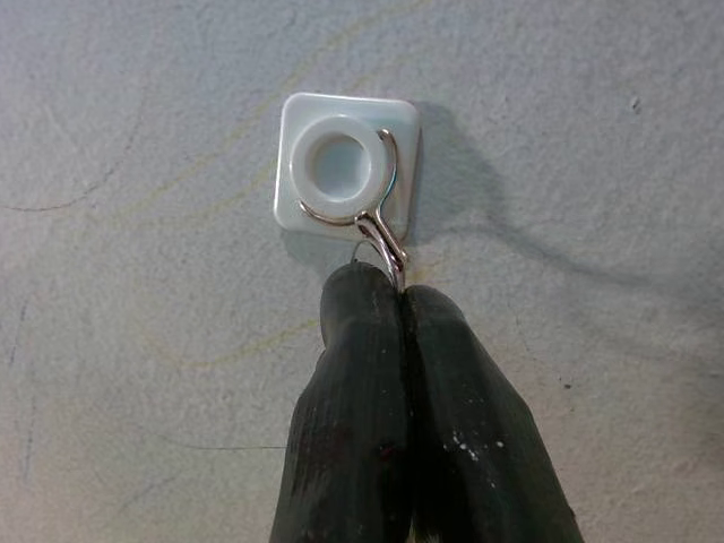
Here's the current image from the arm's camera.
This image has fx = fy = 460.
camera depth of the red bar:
not in this picture
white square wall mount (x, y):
(345, 171)
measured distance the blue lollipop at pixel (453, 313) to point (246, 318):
not in this picture
